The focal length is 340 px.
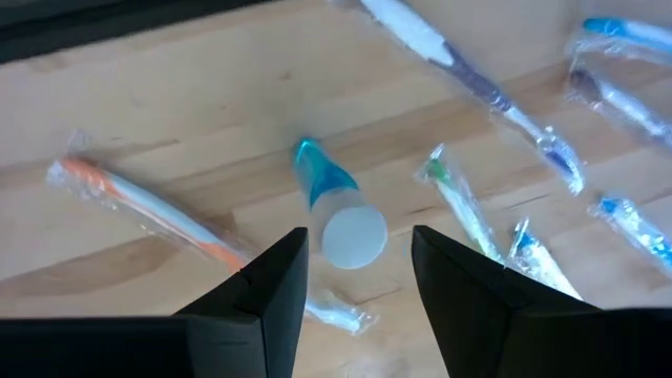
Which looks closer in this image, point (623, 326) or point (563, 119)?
point (623, 326)

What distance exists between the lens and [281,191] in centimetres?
19.5

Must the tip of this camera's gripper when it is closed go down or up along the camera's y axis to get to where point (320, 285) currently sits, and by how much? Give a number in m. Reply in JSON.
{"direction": "down", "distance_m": 0.046}

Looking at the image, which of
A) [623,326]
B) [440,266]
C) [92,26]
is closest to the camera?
[623,326]

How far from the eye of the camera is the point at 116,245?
7.48 inches

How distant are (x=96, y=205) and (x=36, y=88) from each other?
0.202 ft

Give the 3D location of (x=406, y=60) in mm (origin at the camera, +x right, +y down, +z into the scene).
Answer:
(39, -67, 182)

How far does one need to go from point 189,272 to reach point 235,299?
6.21 inches

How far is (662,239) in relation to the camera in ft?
0.87

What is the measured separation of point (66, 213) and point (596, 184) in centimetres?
33.2

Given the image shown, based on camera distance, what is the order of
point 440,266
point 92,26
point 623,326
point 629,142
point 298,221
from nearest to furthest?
point 623,326 < point 440,266 < point 92,26 < point 298,221 < point 629,142

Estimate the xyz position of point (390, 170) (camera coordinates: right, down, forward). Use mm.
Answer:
(33, -9, 201)

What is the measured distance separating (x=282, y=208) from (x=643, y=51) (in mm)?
241

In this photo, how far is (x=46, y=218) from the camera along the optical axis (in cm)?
18.0

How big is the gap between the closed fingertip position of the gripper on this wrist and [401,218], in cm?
10.8

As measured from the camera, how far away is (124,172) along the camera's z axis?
17.7cm

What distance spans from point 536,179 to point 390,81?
122mm

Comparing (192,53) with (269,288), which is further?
(192,53)

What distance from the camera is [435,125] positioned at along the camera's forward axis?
19.7cm

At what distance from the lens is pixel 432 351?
253mm

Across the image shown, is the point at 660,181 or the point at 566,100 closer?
the point at 566,100

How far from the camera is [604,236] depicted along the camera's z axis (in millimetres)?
253

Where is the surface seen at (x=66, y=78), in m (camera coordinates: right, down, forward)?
(-0.127, -0.051, 0.160)

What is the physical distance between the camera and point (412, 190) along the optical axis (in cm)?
20.7

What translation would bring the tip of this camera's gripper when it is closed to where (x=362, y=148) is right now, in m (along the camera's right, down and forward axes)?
(0.006, -0.039, 0.084)

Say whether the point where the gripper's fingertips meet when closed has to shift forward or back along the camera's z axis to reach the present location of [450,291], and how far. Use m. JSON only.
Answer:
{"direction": "back", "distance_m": 0.028}

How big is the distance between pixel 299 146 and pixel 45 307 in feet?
0.58
